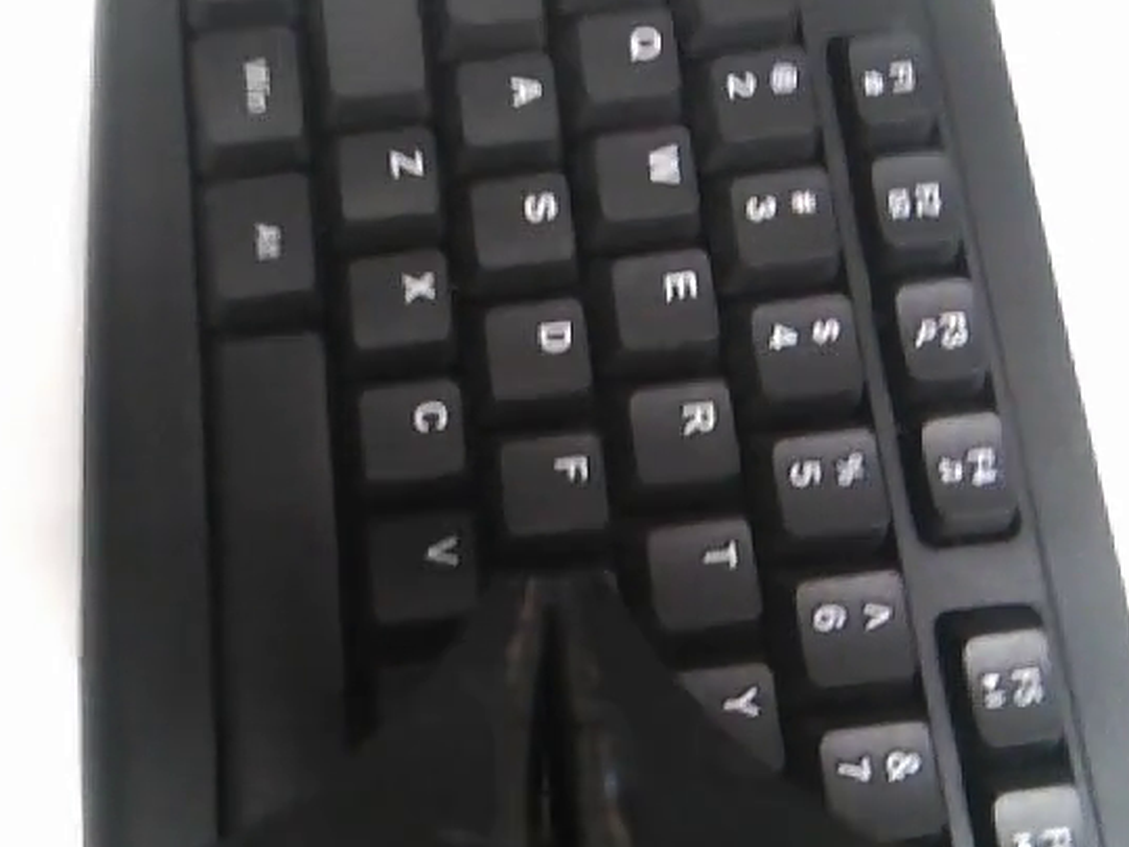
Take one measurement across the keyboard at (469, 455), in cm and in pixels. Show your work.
Actual size ≈ 14.5 cm
Endpoints: (88, 455), (1090, 455)
Size in the image = 1090 − 88 = 1002 px
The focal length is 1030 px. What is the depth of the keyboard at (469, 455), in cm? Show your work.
Depth = focal length × actual size ÷ size in the image = 1030 × 14.5 ÷ 1002 = 14.9 cm
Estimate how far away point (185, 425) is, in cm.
15.1
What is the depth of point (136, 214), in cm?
15.8
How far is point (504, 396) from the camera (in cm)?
14.8
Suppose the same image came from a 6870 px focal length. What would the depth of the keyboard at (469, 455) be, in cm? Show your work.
Depth = focal length × actual size ÷ size in the image = 6870 × 14.5 ÷ 1002 = 99.4 cm
